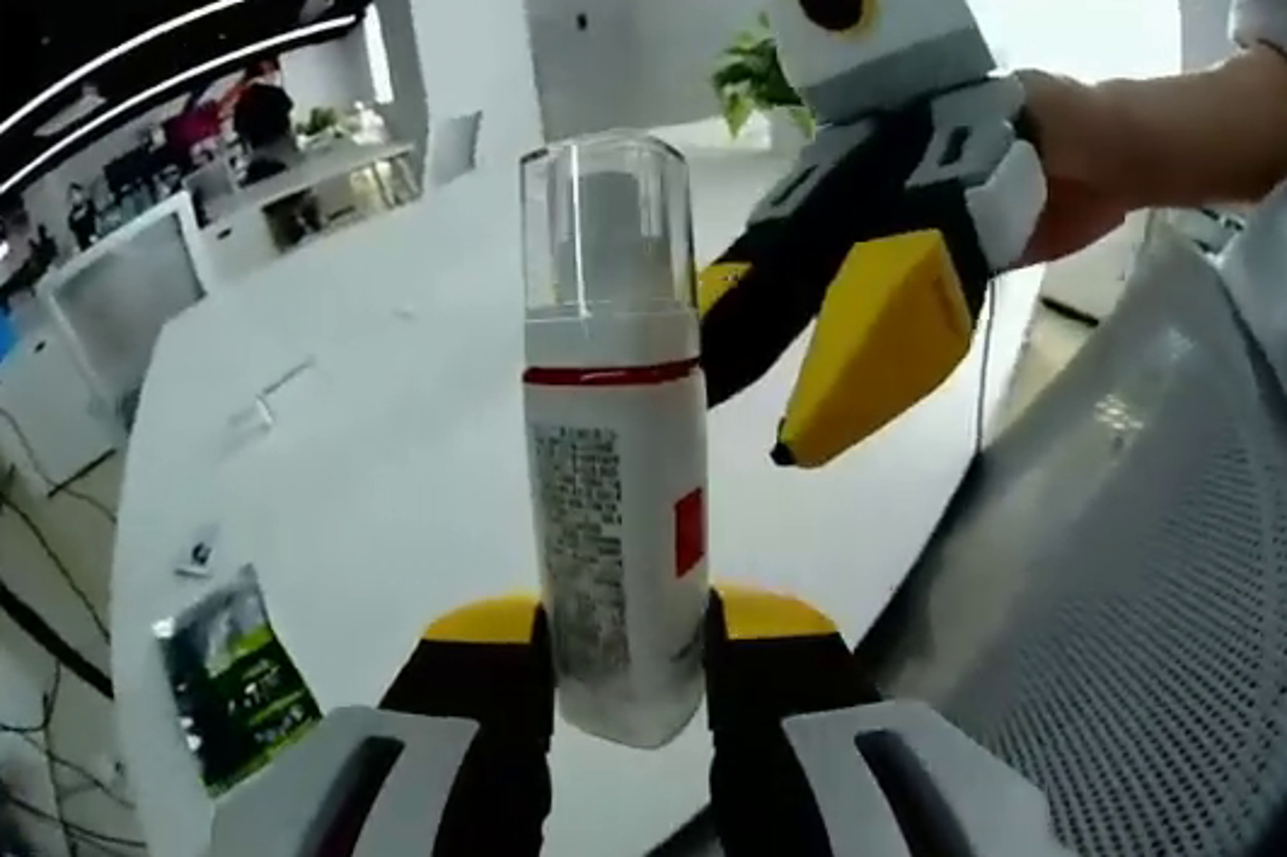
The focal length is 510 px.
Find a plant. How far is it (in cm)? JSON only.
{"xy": [748, 78], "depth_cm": 97.9}
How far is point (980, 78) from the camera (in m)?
0.114
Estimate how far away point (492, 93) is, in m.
2.684
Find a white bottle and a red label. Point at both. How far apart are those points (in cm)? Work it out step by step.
White bottle: at (613, 376), depth ≈ 7.7 cm
Red label: at (688, 509), depth ≈ 8.3 cm
Offset in the image plane ≈ 2.6 cm
Depth offset = 8.3 − 7.7 = 0.6 cm
Total distance = √(offset in the image plane² + depth offset²) = √(2.6² + 0.6²) = 2.7 cm
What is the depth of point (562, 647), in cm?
8.6
